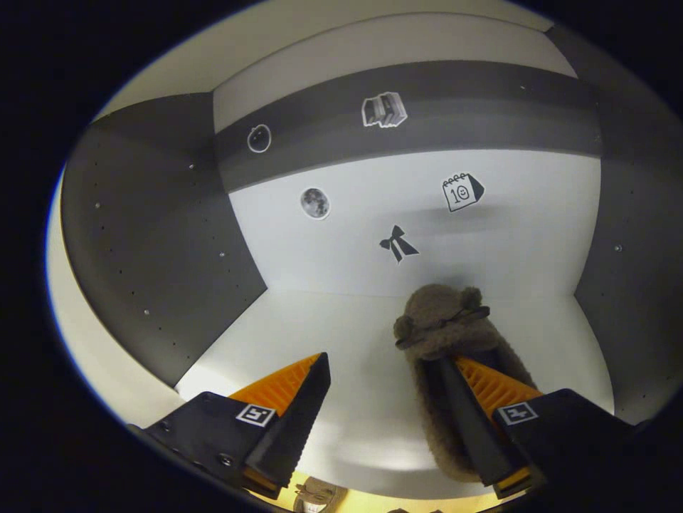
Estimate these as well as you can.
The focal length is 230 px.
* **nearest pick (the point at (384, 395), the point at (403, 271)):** point at (384, 395)
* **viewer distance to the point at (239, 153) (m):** 0.275
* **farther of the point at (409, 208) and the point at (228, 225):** point at (228, 225)
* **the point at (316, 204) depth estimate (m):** 0.272
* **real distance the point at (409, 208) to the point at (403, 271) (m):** 0.092
